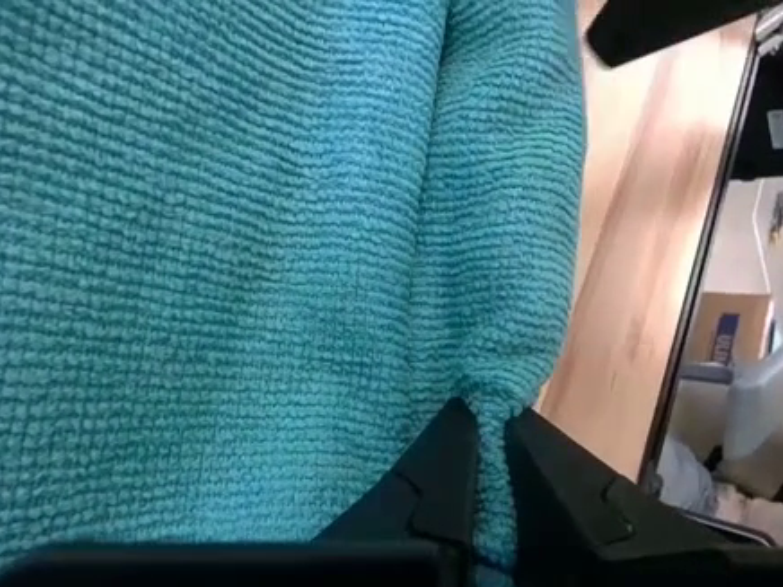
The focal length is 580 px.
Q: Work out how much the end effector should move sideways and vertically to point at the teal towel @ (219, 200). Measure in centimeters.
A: 4.5 centimetres left and 4.3 centimetres up
